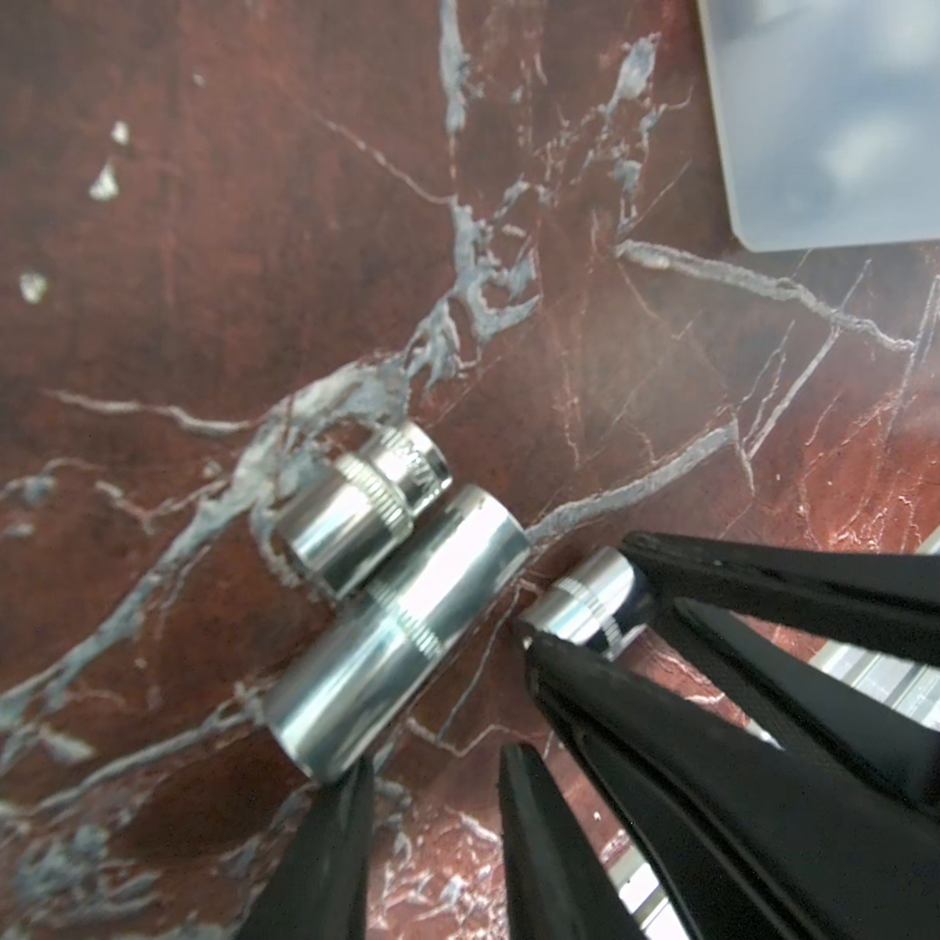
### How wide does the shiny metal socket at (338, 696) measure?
Close to 1.6cm.

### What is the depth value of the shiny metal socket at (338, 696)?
About 7.9cm from the camera.

